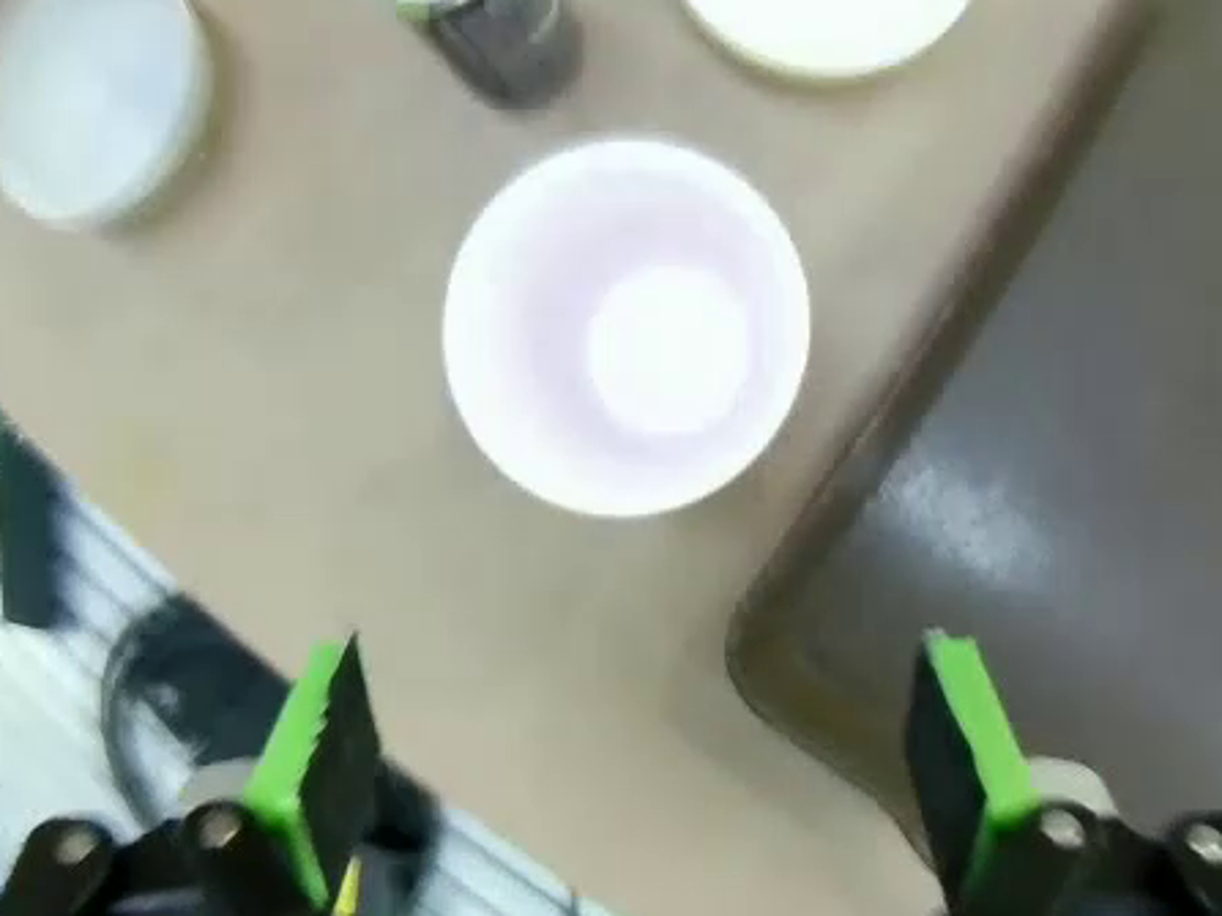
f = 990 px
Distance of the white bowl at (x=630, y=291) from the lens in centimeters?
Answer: 36.0
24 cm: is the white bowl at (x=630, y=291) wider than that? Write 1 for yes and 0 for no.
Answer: 0
